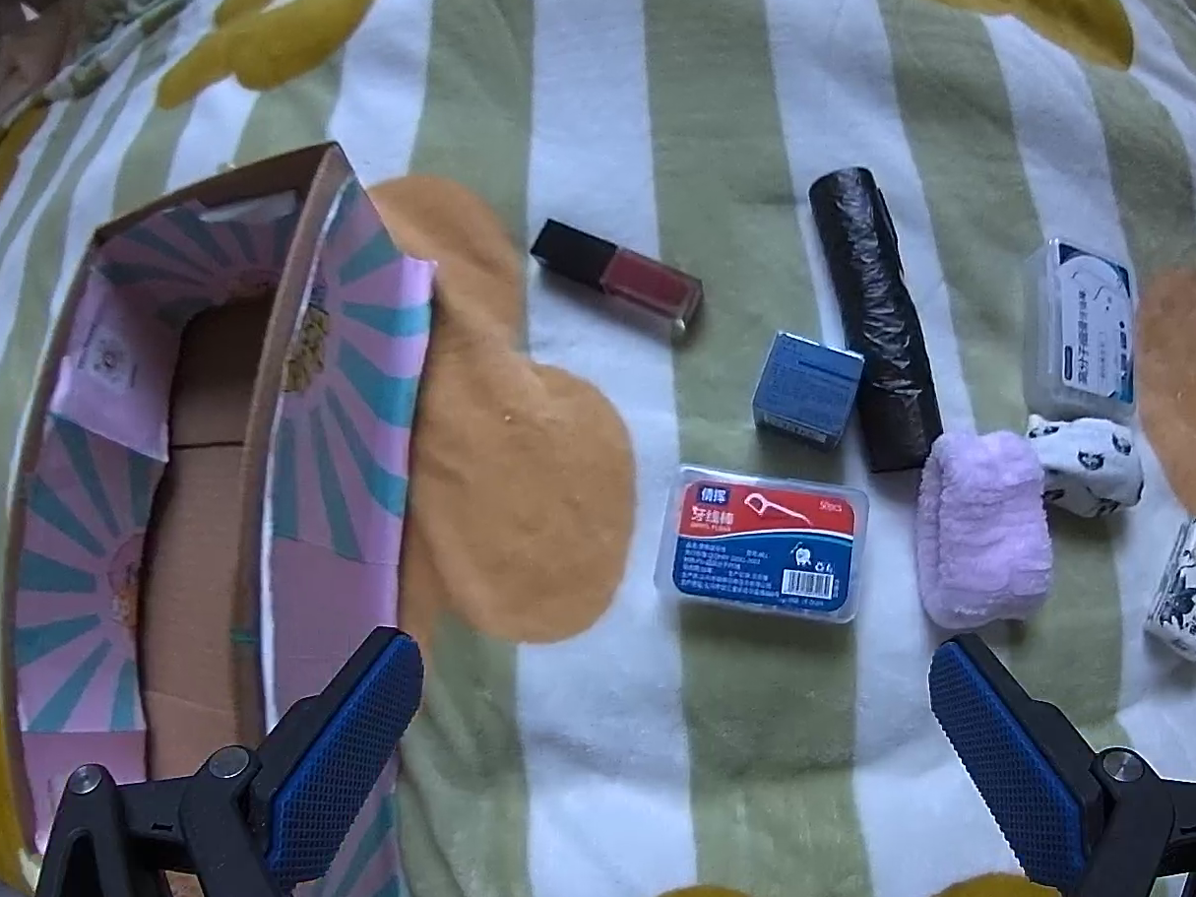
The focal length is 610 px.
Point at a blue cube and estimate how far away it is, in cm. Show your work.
Location: (805, 387)
Edge pixels: (793, 437), (822, 344)
Span in the image = √((822 - 793)² + (437 - 344)²) = 97 px
True span ≈ 3.9 cm
Distance from the camera = focal length · true span / span in the image = 610 · 3.9 / 97 = 24.5 cm
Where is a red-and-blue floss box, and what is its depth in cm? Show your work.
Location: (766, 542)
Edge pixels: (754, 612), (771, 479)
Span in the image = √((771 - 754)² + (612 - 479)²) = 134 px
True span ≈ 5.0 cm
Distance from the camera = focal length · true span / span in the image = 610 · 5.0 / 134 = 22.8 cm
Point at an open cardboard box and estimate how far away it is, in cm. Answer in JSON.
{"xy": [185, 491], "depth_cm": 25.4}
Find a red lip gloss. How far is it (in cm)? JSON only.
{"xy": [619, 281], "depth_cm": 25.5}
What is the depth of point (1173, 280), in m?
0.235
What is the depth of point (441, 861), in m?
0.225
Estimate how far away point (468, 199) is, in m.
0.274
